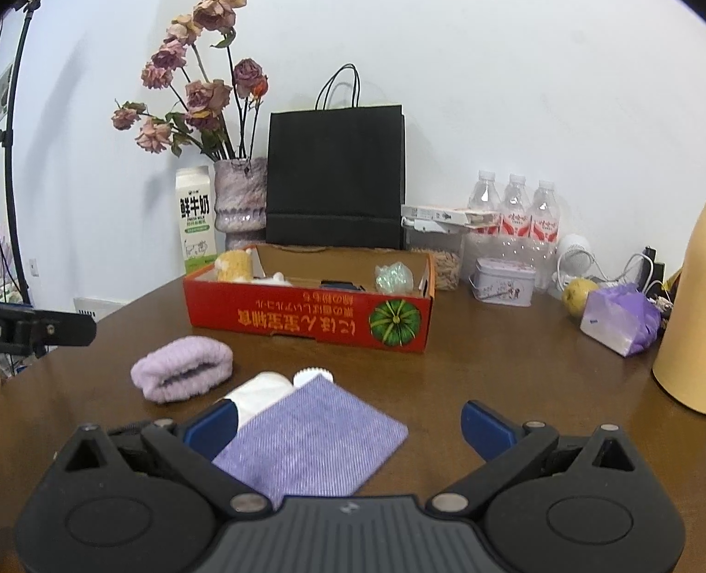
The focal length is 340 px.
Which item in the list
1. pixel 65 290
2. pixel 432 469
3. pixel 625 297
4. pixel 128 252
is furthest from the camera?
pixel 65 290

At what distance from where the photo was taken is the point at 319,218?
61.4 centimetres

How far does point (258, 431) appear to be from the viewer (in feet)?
0.755

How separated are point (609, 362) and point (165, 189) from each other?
1025 millimetres

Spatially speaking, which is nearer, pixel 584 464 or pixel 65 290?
pixel 584 464

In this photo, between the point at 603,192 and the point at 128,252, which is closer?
the point at 603,192

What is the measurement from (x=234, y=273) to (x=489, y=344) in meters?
0.362

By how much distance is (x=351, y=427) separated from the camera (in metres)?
0.250

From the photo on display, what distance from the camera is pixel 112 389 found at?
0.971 feet

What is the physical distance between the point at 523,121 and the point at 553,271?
1.011 ft

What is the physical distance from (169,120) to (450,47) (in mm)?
583

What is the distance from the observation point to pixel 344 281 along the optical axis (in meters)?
0.624

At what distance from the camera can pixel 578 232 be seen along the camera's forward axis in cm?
60.1

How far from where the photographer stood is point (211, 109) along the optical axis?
1.672ft

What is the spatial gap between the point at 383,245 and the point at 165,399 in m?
0.432

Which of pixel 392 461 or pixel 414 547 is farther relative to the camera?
pixel 392 461

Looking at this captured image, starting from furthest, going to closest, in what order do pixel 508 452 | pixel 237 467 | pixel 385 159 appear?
pixel 385 159 → pixel 237 467 → pixel 508 452

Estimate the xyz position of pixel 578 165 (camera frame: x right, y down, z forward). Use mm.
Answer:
(459, -262, 560)

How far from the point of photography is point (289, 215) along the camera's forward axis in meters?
0.627

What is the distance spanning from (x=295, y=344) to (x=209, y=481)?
0.357 meters

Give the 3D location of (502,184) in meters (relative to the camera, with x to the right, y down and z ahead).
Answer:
(0.297, -0.210, 0.619)

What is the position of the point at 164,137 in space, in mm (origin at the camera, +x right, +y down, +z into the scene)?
(-352, -292, 534)

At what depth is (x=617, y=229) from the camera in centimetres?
57.1
